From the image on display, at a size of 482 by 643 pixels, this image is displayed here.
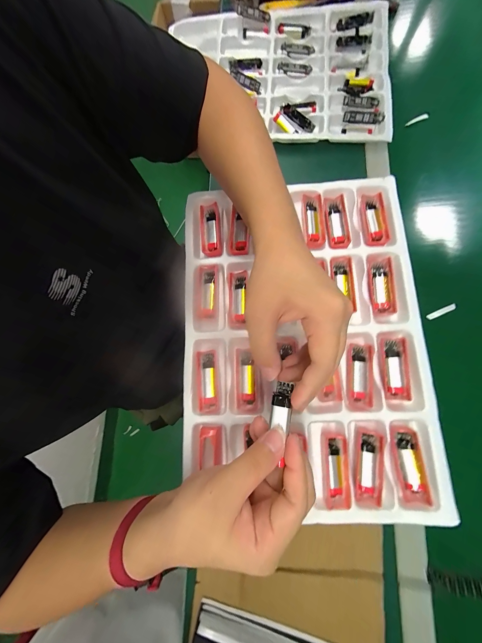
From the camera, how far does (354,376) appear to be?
0.30 m

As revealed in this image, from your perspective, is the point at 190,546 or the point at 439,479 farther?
the point at 439,479

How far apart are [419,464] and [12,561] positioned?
0.43 meters

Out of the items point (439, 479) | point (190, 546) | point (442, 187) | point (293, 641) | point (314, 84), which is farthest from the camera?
point (442, 187)

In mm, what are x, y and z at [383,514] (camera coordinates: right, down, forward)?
(167, 227, 262)

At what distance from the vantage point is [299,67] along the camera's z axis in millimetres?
480

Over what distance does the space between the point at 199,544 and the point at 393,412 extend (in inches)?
9.97

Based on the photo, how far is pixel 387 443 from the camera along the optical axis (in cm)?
27.6

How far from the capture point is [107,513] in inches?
10.90

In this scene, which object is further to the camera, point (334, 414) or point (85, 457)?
point (85, 457)

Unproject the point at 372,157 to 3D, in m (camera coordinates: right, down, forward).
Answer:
(0.254, -0.317, 0.448)

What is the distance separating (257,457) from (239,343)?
0.531 feet

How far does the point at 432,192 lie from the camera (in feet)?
3.71

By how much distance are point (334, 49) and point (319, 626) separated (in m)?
0.99

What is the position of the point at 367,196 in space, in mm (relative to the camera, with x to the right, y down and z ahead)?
(189, -186, 345)

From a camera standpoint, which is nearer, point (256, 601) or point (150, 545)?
point (150, 545)

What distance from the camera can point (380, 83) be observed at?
45.2 cm

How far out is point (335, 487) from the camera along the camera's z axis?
272 millimetres

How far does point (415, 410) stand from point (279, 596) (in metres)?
0.33

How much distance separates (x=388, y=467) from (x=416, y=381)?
0.11 meters

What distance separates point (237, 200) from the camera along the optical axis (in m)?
0.25

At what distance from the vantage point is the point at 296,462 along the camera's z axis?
0.17m

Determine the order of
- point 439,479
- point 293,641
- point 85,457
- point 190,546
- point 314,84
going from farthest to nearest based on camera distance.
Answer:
point 85,457, point 314,84, point 293,641, point 439,479, point 190,546
